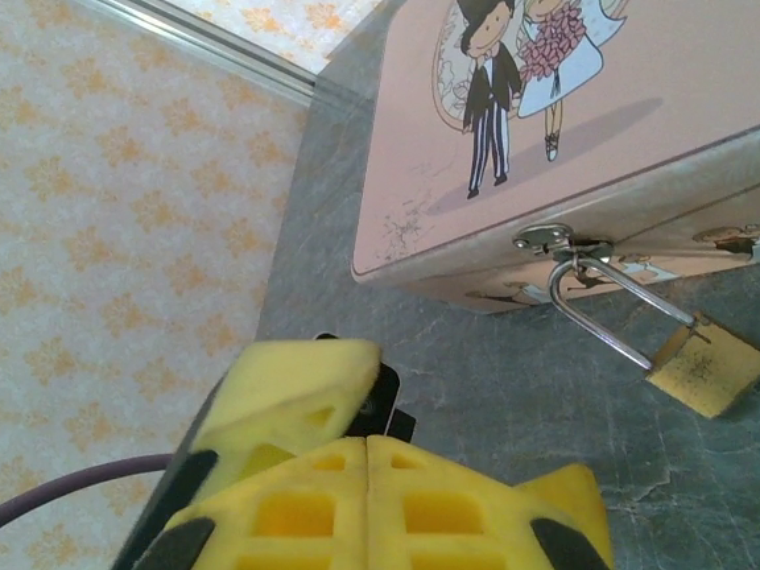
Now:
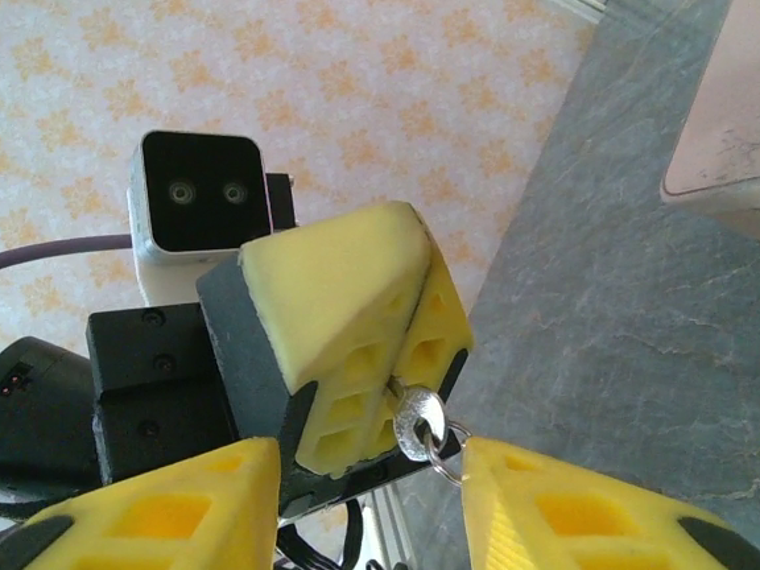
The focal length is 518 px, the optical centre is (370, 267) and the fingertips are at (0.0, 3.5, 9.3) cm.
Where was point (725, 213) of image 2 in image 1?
[400, 284]
